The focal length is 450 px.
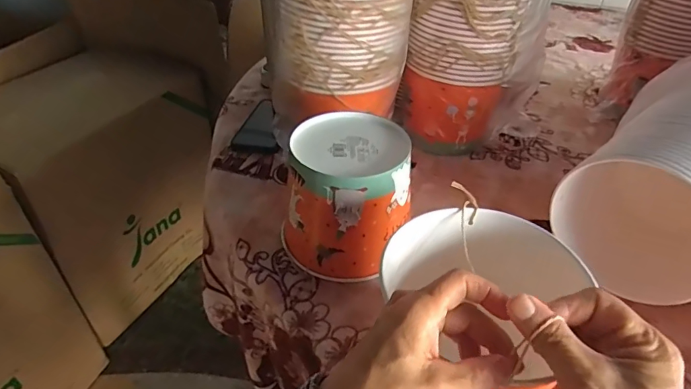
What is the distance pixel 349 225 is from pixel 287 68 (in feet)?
0.833

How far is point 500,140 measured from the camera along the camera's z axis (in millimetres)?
745

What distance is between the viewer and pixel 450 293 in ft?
0.875

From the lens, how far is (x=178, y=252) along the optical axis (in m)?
1.457

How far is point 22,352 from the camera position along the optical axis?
92.8cm

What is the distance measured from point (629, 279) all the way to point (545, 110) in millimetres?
352

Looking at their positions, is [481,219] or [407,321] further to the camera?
[481,219]

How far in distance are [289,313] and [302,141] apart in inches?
7.27

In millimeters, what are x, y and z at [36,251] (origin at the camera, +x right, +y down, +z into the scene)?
(-624, 114, 913)

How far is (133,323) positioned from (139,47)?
37.55 inches

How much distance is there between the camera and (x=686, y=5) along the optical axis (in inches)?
25.75

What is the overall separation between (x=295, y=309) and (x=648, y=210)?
0.455 metres

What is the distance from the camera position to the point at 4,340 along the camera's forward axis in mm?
882

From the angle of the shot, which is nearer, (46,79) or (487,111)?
(487,111)

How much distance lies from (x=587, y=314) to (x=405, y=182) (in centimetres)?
25.4

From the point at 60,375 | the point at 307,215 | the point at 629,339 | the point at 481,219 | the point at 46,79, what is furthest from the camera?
the point at 46,79

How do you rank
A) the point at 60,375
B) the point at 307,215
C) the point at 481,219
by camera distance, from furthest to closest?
the point at 60,375 > the point at 307,215 > the point at 481,219

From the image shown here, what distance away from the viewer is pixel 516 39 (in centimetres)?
58.4

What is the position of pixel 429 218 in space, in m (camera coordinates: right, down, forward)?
(0.074, 0.021, 0.398)

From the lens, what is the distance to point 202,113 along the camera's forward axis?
4.347ft

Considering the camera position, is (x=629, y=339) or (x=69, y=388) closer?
(x=629, y=339)

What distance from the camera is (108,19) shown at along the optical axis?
146.5 centimetres

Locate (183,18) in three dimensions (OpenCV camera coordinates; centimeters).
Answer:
(-61.7, -66.7, 171.9)
